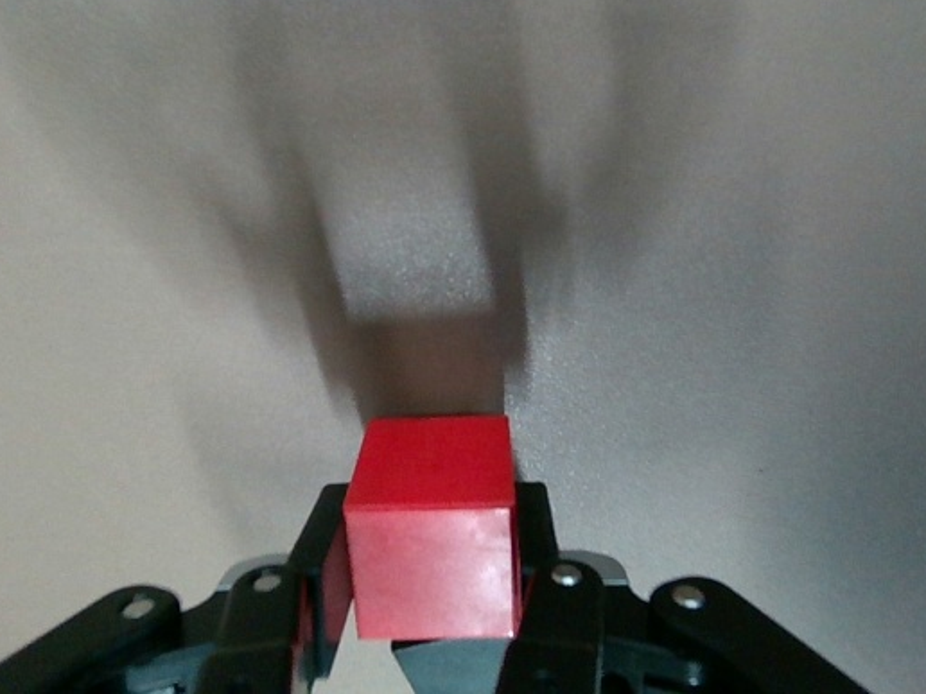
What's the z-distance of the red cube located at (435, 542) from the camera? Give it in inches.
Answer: 5.4 in.
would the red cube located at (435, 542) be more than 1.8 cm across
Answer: Yes.
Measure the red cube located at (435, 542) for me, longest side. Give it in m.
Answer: 0.048 m.
